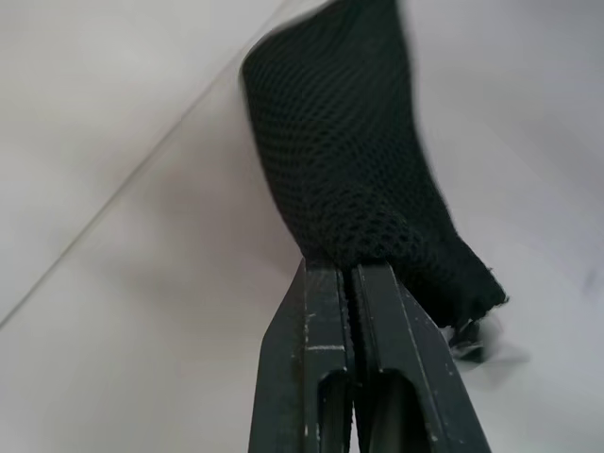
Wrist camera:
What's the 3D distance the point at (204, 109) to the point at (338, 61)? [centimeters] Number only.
9
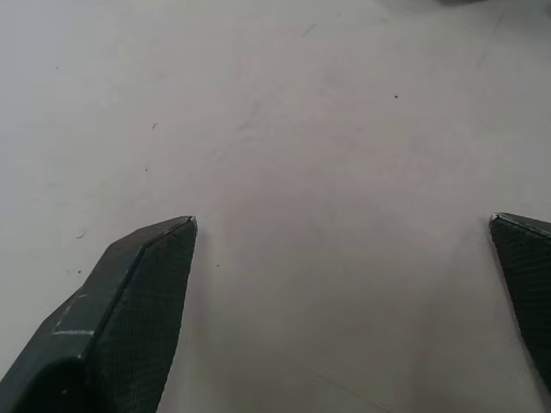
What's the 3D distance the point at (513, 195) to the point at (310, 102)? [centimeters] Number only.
7
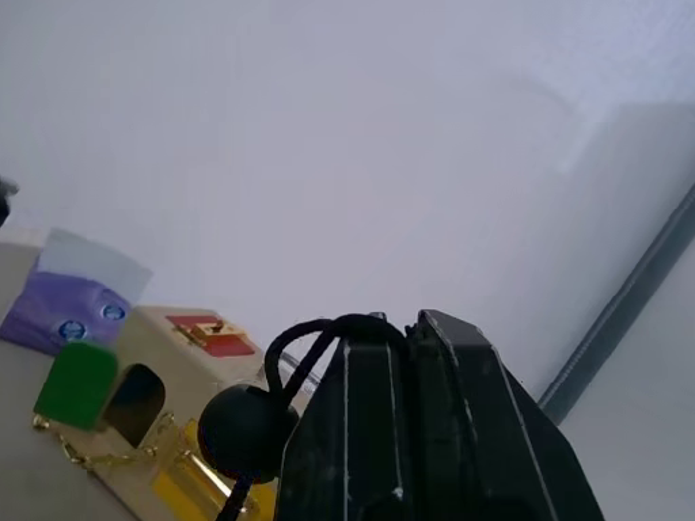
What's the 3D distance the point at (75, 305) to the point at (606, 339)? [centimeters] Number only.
59
